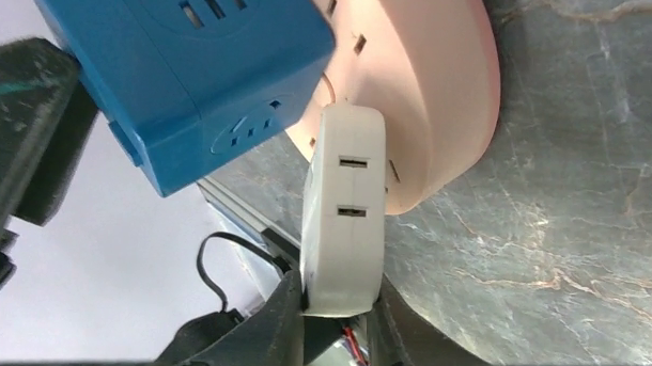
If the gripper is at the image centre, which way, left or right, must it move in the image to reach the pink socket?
right
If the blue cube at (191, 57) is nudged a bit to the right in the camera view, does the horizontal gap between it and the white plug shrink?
yes
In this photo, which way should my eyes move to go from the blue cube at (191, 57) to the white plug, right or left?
right
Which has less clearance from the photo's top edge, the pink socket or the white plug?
the pink socket
